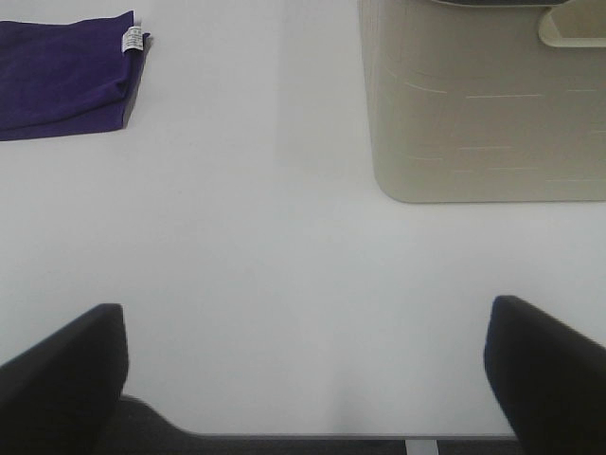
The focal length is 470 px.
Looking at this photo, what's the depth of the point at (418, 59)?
27.7 cm
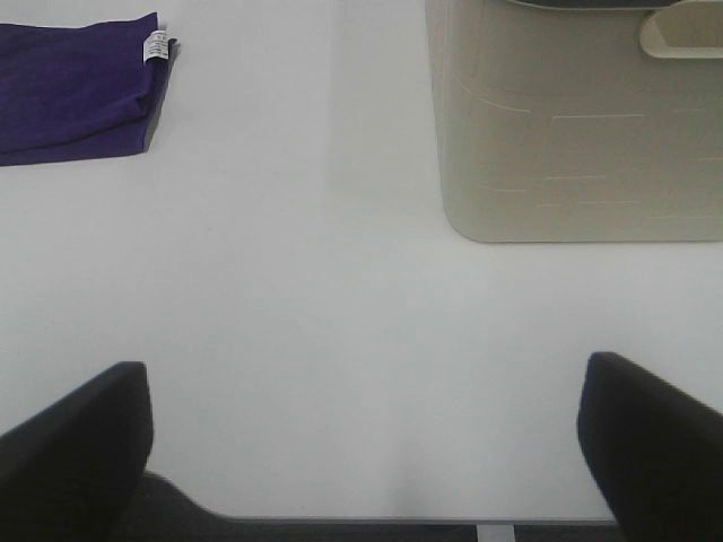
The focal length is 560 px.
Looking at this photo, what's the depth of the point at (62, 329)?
37.1 cm
